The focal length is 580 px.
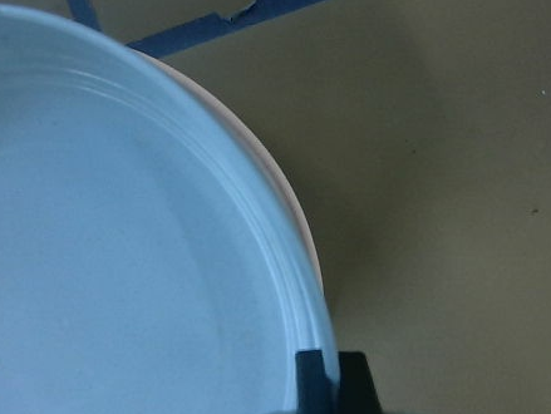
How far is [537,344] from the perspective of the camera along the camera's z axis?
24.0cm

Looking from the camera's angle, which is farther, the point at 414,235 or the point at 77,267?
the point at 414,235

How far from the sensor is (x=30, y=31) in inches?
5.95

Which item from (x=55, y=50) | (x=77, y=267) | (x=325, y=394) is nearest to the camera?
(x=325, y=394)

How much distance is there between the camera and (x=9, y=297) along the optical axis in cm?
19.1

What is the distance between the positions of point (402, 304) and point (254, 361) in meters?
0.09

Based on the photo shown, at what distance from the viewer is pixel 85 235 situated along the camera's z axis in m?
0.18

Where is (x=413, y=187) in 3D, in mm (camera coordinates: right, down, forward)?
(56, -8, 235)

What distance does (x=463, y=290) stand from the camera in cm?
23.9

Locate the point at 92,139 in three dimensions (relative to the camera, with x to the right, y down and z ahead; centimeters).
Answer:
(-5.3, -2.0, 17.0)

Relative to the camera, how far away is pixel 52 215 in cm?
18.0

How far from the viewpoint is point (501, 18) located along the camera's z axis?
0.22 metres

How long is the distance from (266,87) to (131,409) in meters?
0.13

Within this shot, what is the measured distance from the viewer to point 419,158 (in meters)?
0.23

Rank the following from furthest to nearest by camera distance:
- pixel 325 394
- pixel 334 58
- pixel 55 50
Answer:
1. pixel 334 58
2. pixel 55 50
3. pixel 325 394

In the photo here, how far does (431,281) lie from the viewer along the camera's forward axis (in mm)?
240

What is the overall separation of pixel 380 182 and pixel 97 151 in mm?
115

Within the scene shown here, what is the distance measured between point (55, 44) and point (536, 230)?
18.8cm

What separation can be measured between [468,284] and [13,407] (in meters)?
0.17

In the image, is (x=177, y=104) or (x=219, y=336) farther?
(x=219, y=336)

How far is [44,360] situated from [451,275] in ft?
0.51

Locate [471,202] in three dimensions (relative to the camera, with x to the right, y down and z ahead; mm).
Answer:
(79, -2, 233)
